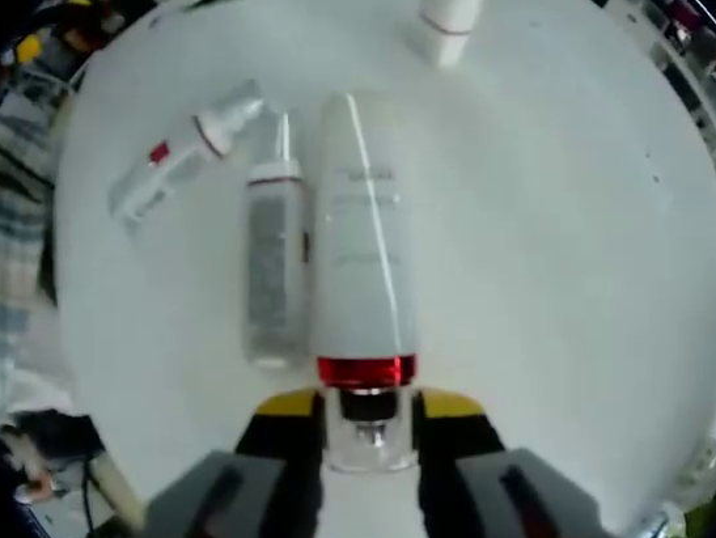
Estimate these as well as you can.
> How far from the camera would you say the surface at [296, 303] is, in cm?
10.9 cm
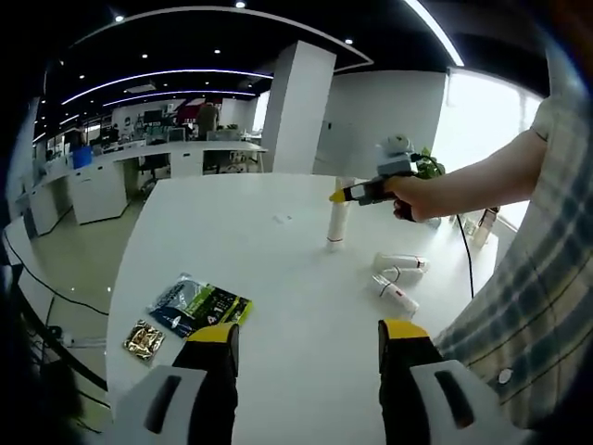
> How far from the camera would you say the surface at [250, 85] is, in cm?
465.1 cm
